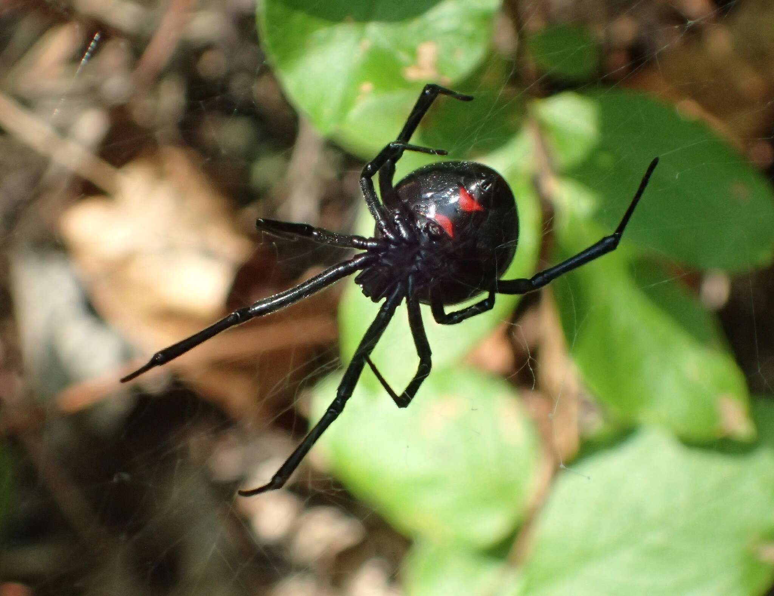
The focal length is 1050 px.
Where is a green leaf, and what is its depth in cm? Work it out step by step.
Location: (437, 456)
Edge pixels: (314, 417), (533, 481)
Size in the image = sqrt((533 - 314)^2 + (481 - 417)^2) = 228 px
Actual size ≈ 1.7 cm
Distance = focal length * actual size / size in the image = 1050 * 1.7 / 228 = 7.8 cm
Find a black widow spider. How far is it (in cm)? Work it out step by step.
Location: (411, 262)
Edge pixels: (124, 382), (655, 161)
Size in the image = sqrt((655 - 124)^2 + (382 - 161)^2) = 575 px
Actual size ≈ 4.0 cm
Distance = focal length * actual size / size in the image = 1050 * 4.0 / 575 = 7.3 cm
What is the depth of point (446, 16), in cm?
7.1
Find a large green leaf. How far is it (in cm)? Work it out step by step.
Location: (647, 343)
Edge pixels: (557, 227), (734, 436)
Size in the image = sqrt((734 - 557)^2 + (436 - 227)^2) = 274 px
Actual size ≈ 1.9 cm
Distance = focal length * actual size / size in the image = 1050 * 1.9 / 274 = 7.3 cm
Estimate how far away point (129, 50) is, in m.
0.11
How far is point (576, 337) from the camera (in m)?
0.07
